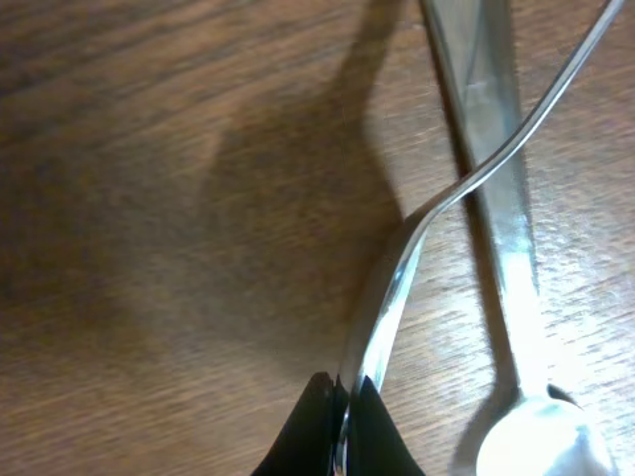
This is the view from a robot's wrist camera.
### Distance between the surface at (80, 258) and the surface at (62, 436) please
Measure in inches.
It's about 2.0 in.

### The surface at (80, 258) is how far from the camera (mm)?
Maybe 95 mm.

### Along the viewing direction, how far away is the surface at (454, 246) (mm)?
Close to 103 mm.

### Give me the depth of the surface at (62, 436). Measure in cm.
The surface at (62, 436) sits about 11.1 cm away.

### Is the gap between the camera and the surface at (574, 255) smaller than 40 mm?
No.

